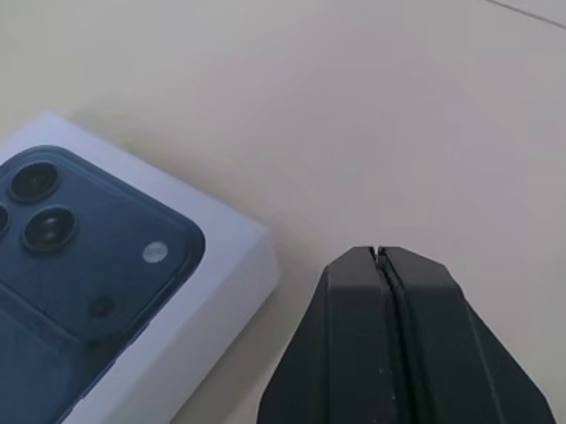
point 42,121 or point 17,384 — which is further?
point 42,121

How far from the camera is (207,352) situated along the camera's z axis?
0.150 metres

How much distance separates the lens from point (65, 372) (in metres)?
0.137

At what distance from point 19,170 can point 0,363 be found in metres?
0.060

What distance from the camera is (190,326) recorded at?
14.3cm

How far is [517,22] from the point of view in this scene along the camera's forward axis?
9.18 inches

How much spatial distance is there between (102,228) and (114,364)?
0.039 metres

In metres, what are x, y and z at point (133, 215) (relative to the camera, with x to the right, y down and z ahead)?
(-0.039, 0.001, 0.162)

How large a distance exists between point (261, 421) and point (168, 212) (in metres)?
0.104

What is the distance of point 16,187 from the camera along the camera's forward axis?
0.173 metres

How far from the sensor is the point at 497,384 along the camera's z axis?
0.204ft

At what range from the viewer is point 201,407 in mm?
148

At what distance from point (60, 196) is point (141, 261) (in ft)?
0.113

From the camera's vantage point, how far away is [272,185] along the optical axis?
0.192 m

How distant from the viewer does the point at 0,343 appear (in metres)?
0.143

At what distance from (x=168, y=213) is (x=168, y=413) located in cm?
5.0

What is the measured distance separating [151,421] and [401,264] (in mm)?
88

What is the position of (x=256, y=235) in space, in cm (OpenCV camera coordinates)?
(-0.6, 0.6, 15.5)

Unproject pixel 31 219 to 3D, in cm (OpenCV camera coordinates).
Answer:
(-6.6, 0.2, 16.5)
